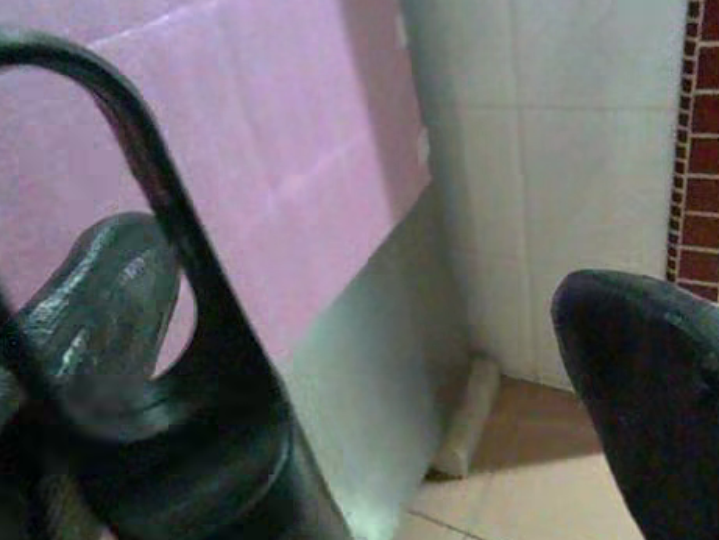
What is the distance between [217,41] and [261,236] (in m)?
0.161

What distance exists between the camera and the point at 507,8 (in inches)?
29.57

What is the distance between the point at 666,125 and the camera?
73.3 cm

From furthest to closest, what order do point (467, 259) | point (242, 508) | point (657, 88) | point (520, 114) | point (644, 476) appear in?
point (467, 259)
point (520, 114)
point (657, 88)
point (644, 476)
point (242, 508)

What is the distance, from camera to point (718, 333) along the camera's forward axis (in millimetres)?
70

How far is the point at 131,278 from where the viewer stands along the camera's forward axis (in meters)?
0.079

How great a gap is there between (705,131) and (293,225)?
472 millimetres

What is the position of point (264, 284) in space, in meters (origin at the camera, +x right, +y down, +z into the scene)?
(-0.083, 0.012, 0.545)

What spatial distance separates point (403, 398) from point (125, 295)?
2.571 ft

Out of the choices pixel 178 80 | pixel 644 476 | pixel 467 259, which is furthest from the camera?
pixel 467 259

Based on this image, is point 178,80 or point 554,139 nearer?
point 178,80

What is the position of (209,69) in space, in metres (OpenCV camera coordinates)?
(-0.112, -0.150, 0.463)

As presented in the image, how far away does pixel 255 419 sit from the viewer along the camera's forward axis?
0.067 metres

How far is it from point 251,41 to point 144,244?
45.2 cm

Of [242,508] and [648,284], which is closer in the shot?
[242,508]

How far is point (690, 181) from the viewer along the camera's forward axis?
0.750 m

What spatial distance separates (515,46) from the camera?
772 mm

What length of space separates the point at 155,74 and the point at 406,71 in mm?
365

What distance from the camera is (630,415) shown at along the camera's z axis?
0.083 m

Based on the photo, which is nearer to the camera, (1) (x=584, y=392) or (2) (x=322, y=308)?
(1) (x=584, y=392)

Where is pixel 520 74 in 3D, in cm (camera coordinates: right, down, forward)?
(19.9, -24.4, 79.0)

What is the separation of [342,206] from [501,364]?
0.577 meters

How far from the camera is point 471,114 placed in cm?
85.7
